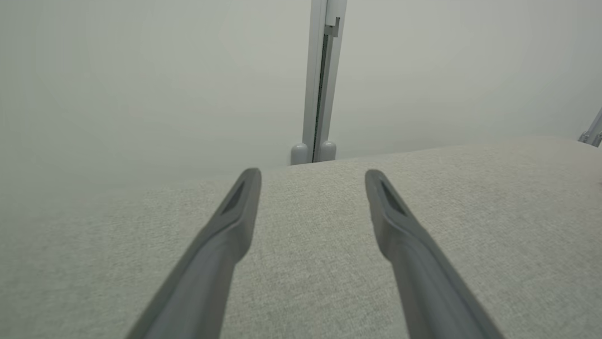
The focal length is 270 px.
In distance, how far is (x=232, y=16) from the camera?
1.460ft

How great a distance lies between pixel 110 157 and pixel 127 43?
0.212m

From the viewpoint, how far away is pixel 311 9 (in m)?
0.471

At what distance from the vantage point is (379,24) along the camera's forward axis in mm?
514

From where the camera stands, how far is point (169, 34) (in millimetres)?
435

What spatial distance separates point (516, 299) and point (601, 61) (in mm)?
1082

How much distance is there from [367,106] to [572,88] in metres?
0.742

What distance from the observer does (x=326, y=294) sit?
16.8 centimetres

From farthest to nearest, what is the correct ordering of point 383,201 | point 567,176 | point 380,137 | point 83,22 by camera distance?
point 380,137, point 83,22, point 567,176, point 383,201

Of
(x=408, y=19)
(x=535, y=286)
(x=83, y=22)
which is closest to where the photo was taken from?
(x=535, y=286)

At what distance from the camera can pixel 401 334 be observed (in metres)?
0.147

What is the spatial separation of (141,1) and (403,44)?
0.478 meters

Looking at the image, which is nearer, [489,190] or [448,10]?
[489,190]

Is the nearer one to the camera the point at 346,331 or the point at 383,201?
the point at 383,201

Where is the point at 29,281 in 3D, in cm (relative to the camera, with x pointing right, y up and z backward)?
(-16.9, -7.0, -17.4)

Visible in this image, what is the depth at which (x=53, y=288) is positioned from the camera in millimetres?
170

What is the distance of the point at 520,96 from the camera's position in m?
0.725

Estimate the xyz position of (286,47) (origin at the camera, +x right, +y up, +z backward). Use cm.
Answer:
(-2.7, 22.5, -49.5)

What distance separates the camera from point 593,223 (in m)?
0.228

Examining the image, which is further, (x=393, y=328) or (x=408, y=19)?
(x=408, y=19)

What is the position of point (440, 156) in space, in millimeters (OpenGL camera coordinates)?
(184, 17, -347)

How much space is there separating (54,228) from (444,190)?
34.2 cm

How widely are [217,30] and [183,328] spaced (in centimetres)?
48.7
